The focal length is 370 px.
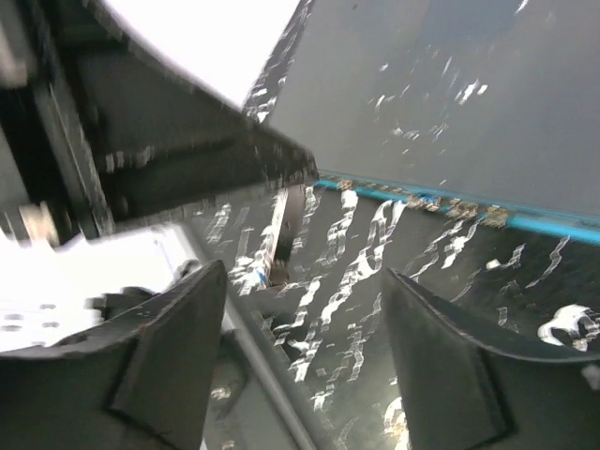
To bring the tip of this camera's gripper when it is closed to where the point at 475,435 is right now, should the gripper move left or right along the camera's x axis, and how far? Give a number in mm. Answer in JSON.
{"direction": "right", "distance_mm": 36}

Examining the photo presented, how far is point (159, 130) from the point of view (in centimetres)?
12.2

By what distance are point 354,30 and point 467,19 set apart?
128 mm

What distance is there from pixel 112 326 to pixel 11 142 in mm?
60

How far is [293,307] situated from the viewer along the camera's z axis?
39.3cm

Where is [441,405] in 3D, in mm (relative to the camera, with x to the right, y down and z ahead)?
(32, 41, 84)

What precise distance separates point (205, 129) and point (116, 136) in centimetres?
2.8

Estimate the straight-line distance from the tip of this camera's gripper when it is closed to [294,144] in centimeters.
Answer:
5.2

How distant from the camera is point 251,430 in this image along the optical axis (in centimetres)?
38.0

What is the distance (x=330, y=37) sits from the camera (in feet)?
1.331

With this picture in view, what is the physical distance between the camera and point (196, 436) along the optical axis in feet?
0.399

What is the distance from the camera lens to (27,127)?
0.101 metres

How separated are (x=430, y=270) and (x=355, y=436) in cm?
15.1

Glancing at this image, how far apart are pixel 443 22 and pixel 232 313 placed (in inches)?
15.15

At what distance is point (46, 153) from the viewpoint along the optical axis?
4.07 inches

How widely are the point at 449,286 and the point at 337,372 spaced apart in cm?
12.8

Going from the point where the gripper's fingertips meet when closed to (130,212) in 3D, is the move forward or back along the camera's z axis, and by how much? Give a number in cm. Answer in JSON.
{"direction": "back", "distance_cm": 2.8}

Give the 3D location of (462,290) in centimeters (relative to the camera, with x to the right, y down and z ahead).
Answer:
(11.9, 4.6, 27.4)

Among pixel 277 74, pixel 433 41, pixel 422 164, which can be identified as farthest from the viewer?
pixel 277 74

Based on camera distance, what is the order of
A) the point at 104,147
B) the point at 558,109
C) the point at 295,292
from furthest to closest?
the point at 295,292
the point at 558,109
the point at 104,147

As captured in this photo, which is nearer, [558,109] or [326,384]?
[558,109]

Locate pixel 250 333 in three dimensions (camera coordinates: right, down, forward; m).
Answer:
(-0.062, 0.122, 0.431)

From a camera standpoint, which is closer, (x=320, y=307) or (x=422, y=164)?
(x=422, y=164)

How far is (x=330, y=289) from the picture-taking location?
36.4 cm

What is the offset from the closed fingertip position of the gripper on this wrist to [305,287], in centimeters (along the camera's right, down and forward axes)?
(0.3, 4.2, 24.0)

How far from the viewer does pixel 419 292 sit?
0.112 metres

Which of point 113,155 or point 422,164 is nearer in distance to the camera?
point 113,155
